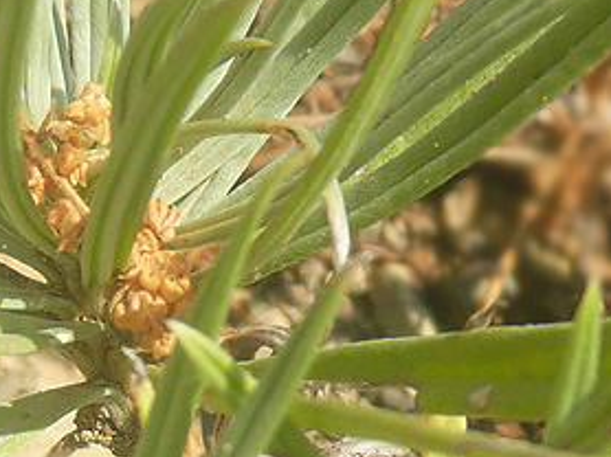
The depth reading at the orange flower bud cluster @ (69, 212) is 171 millimetres.
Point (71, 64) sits 189 millimetres from the camera.
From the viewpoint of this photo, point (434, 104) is 164 millimetres away.
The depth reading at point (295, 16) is 179 millimetres.
